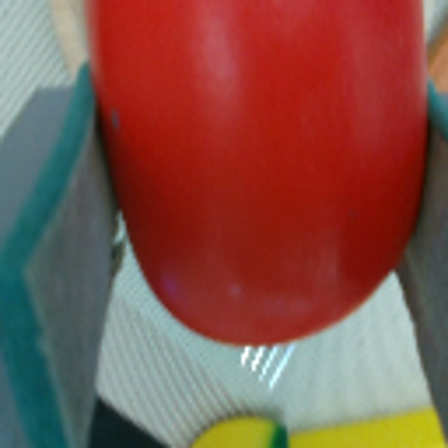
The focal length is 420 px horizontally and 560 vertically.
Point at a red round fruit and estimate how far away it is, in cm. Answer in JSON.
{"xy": [267, 159], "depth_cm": 5.8}
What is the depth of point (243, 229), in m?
0.06
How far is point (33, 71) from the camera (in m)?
0.15
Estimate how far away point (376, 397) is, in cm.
22.4
